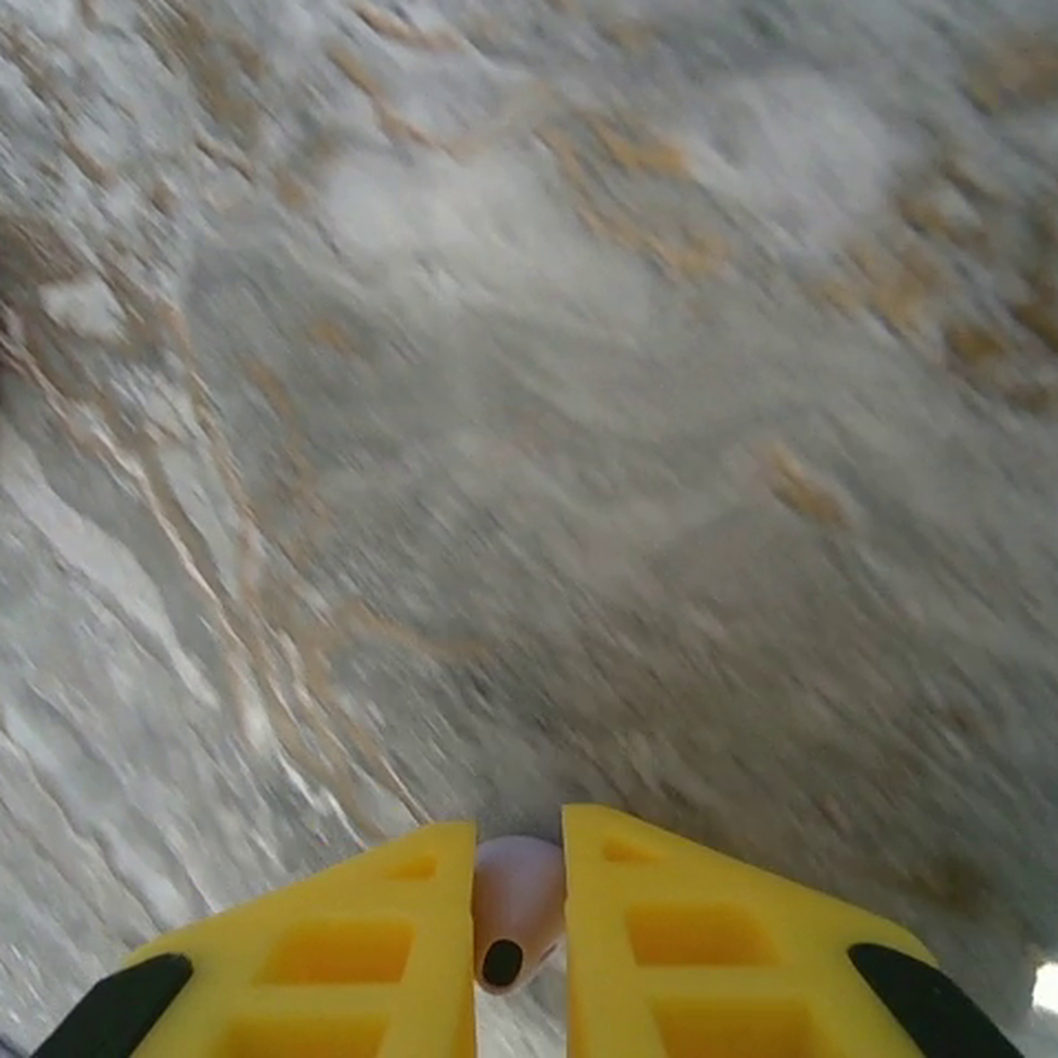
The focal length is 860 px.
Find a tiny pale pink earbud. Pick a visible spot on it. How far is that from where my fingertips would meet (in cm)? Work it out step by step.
Where the fingertips would meet: pixel (517, 856), depth ~ 9.3 cm
Tiny pale pink earbud: pixel (510, 909), depth ~ 8.9 cm
Ahead = object depth - fingertip depth = 8.9 - 9.3 = -0.4 cm
Right of the fingertips ~ -0.1 cm
Down from the fingertips ~ 0.4 cm
Distance = sqrt(ahead**2 + right**2 + down**2) = sqrt((-0.4)**2 + (-0.1)**2 + 0.4**2) = 0.6 cm
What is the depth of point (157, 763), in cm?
13.7
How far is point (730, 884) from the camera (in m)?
0.073
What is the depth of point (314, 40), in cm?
8.8
